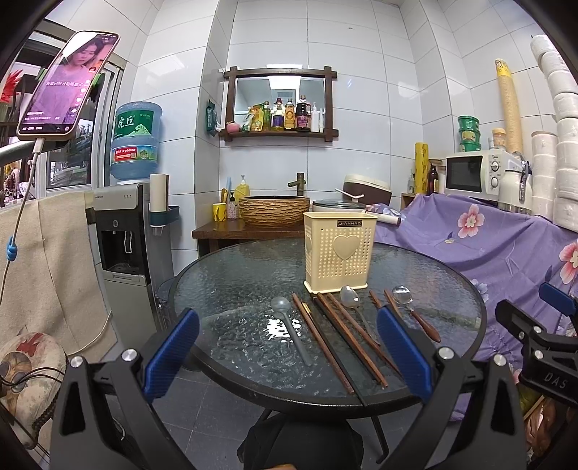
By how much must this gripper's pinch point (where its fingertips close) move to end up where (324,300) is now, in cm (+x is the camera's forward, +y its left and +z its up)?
(27.2, -6.7, -7.1)

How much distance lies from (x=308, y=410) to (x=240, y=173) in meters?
1.436

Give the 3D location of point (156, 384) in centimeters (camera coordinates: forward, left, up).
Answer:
(6.2, 5.2, -5.5)

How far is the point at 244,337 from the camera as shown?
0.305 meters

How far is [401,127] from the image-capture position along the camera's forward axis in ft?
4.323

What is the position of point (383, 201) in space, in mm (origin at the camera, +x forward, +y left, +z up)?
(1233, -575, 258)

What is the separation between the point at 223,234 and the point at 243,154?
65.4 centimetres

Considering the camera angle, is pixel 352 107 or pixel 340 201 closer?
pixel 340 201

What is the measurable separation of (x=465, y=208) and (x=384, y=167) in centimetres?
74.1

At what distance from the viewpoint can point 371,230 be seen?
42.7cm

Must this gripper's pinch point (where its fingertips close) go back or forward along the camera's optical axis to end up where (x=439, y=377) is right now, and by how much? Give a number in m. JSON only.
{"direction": "back", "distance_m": 0.076}

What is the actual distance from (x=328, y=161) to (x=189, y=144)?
0.886 m

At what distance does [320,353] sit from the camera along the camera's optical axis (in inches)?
10.72

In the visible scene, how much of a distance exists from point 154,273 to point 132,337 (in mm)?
447

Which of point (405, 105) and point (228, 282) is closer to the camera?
point (228, 282)

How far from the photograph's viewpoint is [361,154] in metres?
1.384

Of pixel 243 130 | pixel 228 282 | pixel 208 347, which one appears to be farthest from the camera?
pixel 243 130

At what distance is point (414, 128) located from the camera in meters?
1.315

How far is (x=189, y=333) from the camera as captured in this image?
0.098 meters

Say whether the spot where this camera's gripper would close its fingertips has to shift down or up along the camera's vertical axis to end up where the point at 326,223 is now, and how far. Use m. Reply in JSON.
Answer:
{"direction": "up", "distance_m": 0.073}

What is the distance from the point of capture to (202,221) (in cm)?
117.6

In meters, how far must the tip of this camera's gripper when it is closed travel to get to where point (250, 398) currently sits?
0.173

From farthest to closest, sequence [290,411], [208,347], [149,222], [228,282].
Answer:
[149,222] → [228,282] → [208,347] → [290,411]

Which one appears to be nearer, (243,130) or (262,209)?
(262,209)

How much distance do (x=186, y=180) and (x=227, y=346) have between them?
3.244 ft

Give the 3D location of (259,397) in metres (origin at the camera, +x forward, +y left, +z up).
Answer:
(0.203, 0.032, -0.172)

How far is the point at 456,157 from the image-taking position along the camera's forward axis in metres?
0.908
